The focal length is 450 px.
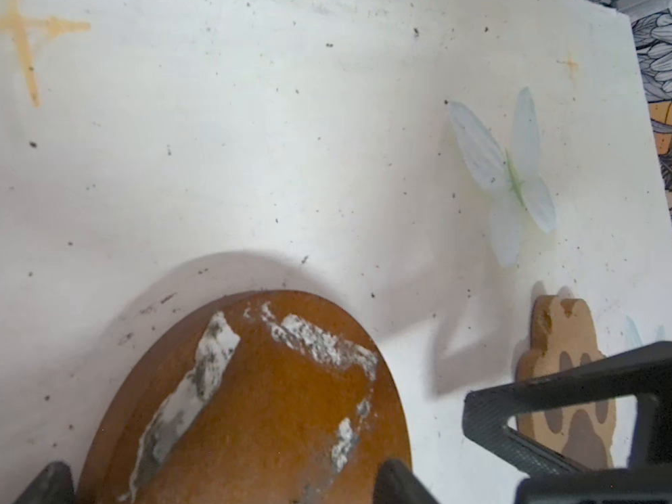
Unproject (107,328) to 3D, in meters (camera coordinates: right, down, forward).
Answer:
(-0.054, 0.017, 0.099)

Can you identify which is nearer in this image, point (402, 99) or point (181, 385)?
point (181, 385)

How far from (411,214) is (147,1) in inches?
5.01

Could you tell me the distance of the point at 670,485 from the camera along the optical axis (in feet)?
0.43

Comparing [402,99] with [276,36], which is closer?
[276,36]

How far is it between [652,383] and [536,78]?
0.20 meters

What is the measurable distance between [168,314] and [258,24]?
93 millimetres

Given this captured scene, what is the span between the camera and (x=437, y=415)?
7.85 inches

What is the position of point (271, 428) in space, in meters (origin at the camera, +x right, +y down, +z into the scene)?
(-0.017, 0.042, 0.118)

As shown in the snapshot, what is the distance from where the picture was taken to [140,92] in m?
0.11

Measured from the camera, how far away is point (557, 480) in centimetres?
13.8

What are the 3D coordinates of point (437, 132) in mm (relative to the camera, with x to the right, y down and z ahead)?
(43, -52, 224)

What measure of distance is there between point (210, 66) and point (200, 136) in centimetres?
2.1

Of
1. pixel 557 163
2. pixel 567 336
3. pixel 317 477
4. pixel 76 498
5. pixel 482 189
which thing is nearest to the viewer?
pixel 76 498

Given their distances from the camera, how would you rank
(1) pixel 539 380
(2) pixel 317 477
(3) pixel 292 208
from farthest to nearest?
(1) pixel 539 380 → (3) pixel 292 208 → (2) pixel 317 477

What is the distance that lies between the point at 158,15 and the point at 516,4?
26.3cm

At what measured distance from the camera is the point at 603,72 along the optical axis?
1.422 feet

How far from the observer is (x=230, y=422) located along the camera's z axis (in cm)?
10.8

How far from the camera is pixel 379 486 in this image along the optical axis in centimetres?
10.5

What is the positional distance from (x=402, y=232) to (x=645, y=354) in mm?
89

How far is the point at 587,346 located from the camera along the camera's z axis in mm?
308

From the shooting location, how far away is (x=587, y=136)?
38.3 cm

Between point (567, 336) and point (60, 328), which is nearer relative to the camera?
point (60, 328)
